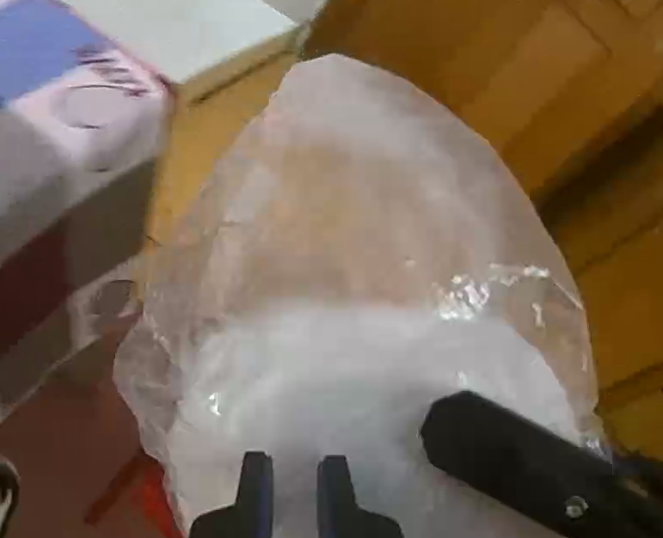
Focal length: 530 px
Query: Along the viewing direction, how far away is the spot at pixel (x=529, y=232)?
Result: 14.9 centimeters
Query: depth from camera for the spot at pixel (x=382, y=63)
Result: 160.5 centimeters
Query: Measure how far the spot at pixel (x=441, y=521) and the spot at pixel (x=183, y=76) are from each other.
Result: 27.2 centimeters
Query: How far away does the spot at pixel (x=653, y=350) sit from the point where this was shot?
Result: 129.5 centimeters
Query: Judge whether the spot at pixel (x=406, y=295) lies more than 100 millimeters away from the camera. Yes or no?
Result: Yes
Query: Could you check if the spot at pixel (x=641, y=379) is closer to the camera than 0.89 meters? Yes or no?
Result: No
